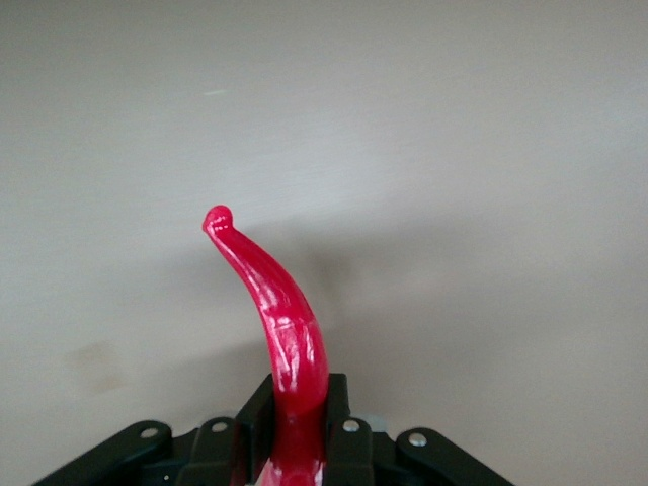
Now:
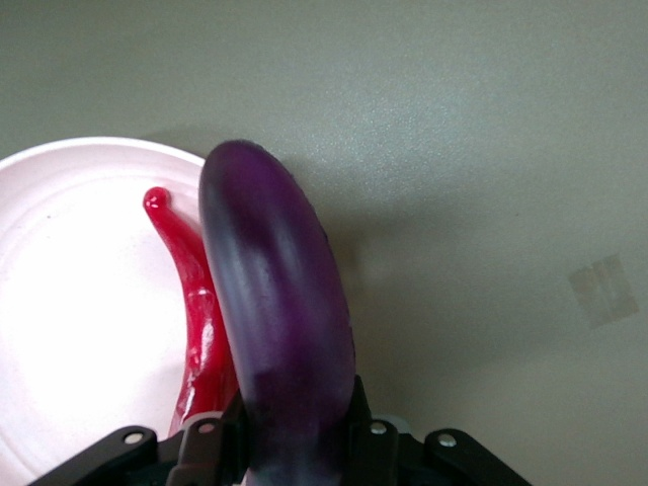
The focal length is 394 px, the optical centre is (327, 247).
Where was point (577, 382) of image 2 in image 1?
[73, 438]
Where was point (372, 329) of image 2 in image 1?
out of view
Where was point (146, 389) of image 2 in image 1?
out of view
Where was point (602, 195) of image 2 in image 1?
[88, 295]
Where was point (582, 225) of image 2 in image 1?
[74, 316]
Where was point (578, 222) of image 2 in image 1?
[71, 313]
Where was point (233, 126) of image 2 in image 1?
out of view
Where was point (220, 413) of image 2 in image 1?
on the gripper
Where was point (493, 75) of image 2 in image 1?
[5, 199]
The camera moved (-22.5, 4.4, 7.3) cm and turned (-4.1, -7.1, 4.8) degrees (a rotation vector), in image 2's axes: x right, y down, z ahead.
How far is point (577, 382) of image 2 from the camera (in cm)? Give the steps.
In image 1: (73, 438)
Lens distortion: small
Corrected for the turn = (73, 438) rotated by (4.1, 7.1, -4.8) degrees = (158, 410)
Shift in x = 158 - 577 = -419 px
Pixels from centre = 158 - 327 = -169 px
Depth = (focal length * move right - pixels from centre * move ahead) / shift = (394 * (-22.5) - (-169) * 7.3) / (-419) = (-8865 - (-1233.7)) / (-419) = -7631.3 / (-419) = 18.2 cm
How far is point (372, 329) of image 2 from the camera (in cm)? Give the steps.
In image 1: out of view, so can't triangulate
Estimated depth ≈ 18.2 cm
